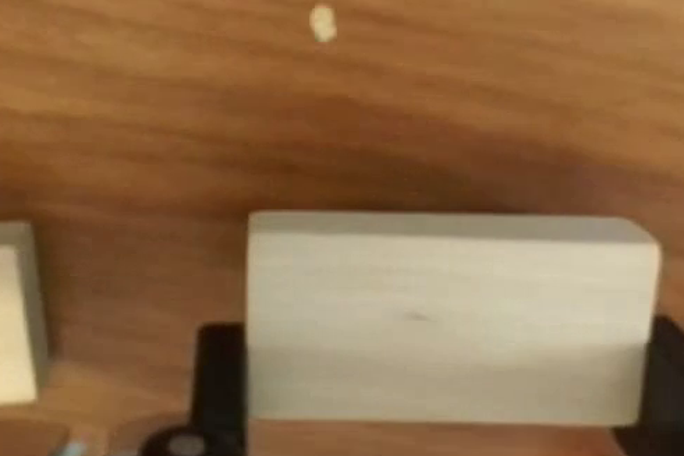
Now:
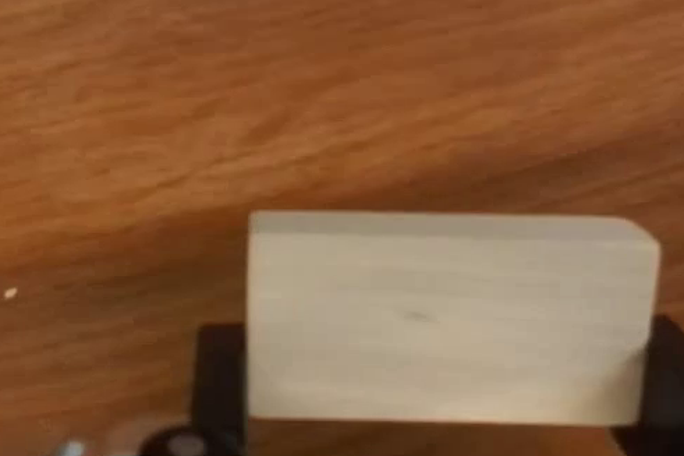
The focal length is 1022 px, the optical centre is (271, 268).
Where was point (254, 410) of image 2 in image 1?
on the gripper
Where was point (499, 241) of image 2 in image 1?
moved
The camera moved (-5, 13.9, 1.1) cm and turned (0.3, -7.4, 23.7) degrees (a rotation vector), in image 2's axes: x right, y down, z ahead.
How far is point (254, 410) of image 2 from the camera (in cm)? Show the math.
Match in image 1: it moves with the camera, so can't triangulate
Depth by eye ≈ 16.0 cm
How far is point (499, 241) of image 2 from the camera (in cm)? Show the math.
Match in image 1: it moved, so can't triangulate
Depth by eye ≈ 15.2 cm
